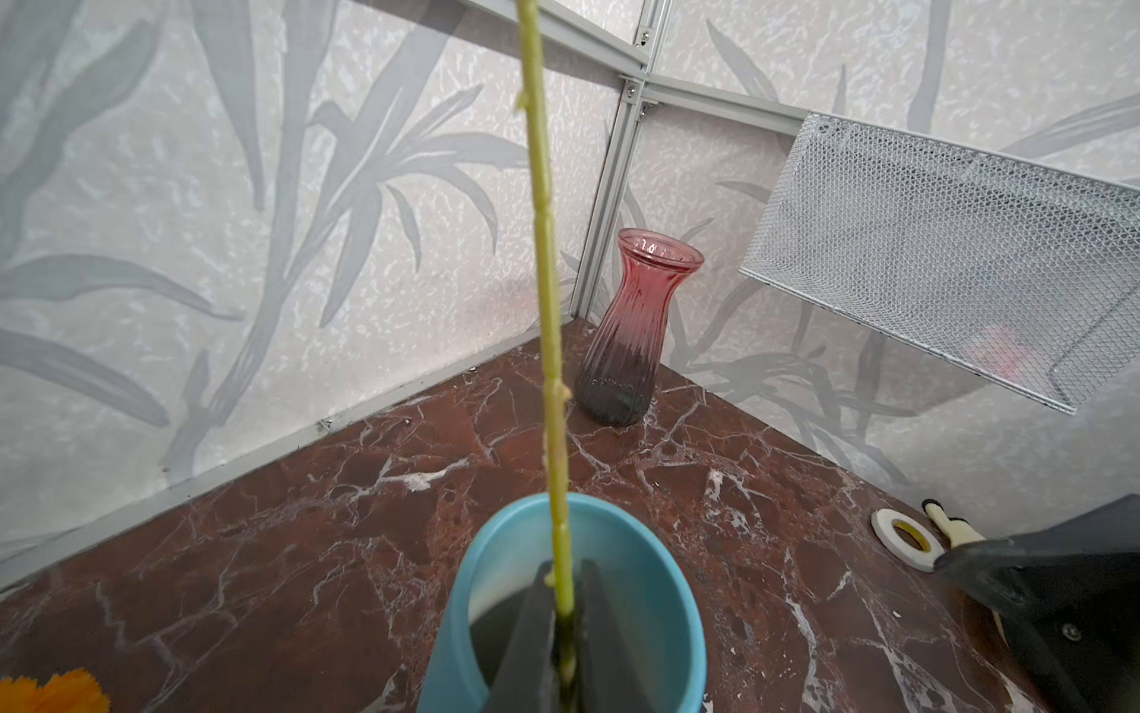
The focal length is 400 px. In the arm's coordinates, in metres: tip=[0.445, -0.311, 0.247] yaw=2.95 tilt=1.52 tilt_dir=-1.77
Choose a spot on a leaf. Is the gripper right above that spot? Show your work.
Leaf: pixel (97, 379)
Going straight down, the gripper lands: below the image
Gap right in the image: about -0.311 m
Gap up in the image: about 0.185 m
Image right, in the arm's axes = (cos(yaw), sin(yaw)) = (cos(2.95), sin(2.95)) = (-0.982, 0.190)
Image up, in the arm's axes = (-sin(yaw), cos(yaw)) = (-0.190, -0.982)
Move = gap right * image right + gap up * image up = -0.311 * (-0.982, 0.190) + 0.185 * (-0.190, -0.982) = (0.270, -0.241) m
New position = tip + move = (0.445, -0.311) + (0.270, -0.241) = (0.715, -0.552) m
Length of the move = sqrt(0.270^2 + (-0.241)^2) = 0.362 m
Lined up (within 0.02 m)? 0.362 >= 0.02, so no
